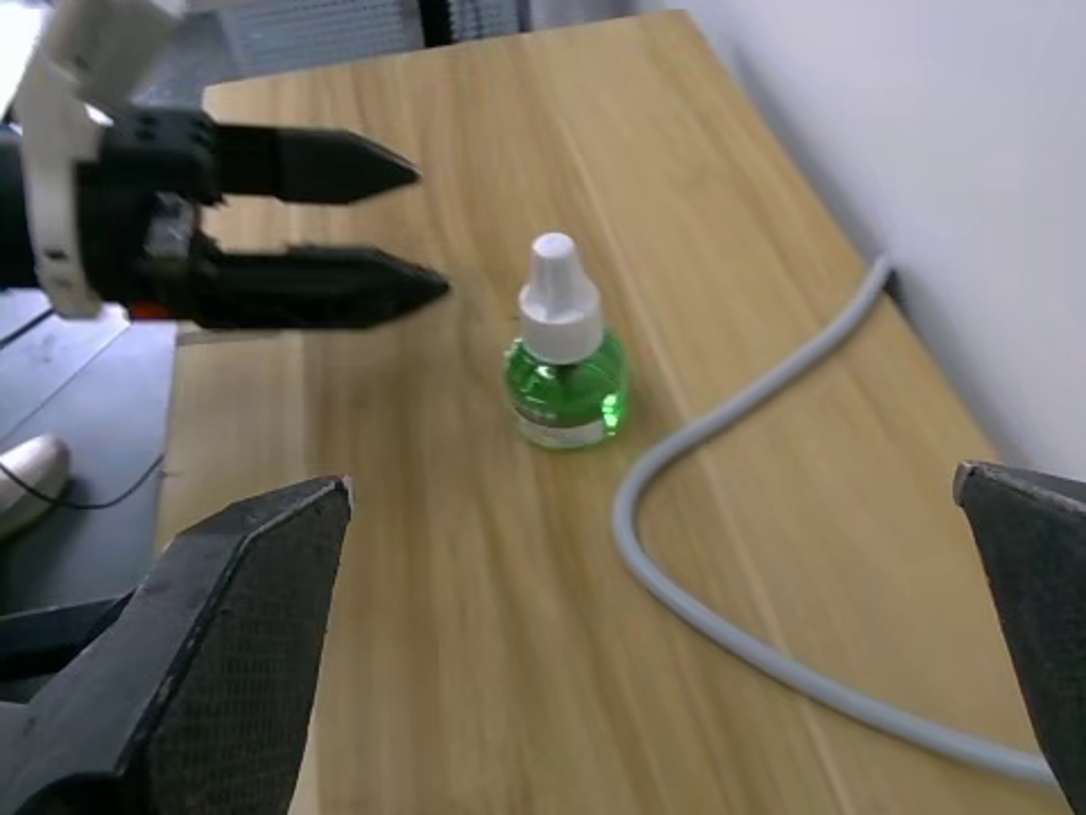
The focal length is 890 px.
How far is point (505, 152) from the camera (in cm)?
43.6
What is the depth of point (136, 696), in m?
0.061
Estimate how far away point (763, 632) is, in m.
0.262
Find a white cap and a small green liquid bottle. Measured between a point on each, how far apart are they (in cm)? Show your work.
White cap: at (562, 311), depth ≈ 28.7 cm
Small green liquid bottle: at (566, 372), depth ≈ 29.8 cm
Gap across the image ≈ 1.9 cm
Depth gap = 29.8 - 28.7 = 1.1 cm
Straight-line distance = √(gap across the image² + depth gap²) = √(1.9² + 1.1²) = 2.2 cm
